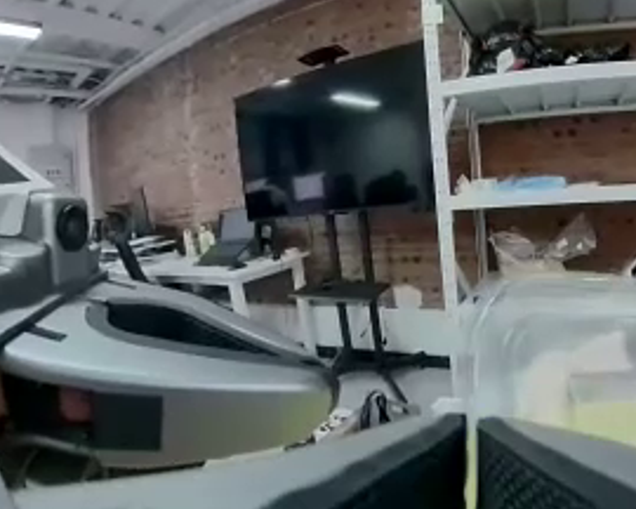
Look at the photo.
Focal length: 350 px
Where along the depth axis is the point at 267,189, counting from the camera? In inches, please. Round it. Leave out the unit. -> 83
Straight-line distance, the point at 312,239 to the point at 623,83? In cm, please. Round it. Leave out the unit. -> 199
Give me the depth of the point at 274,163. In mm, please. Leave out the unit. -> 2026
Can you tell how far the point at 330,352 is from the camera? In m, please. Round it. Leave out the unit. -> 2.54
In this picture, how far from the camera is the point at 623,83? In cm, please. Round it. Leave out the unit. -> 87
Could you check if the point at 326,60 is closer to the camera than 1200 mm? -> No
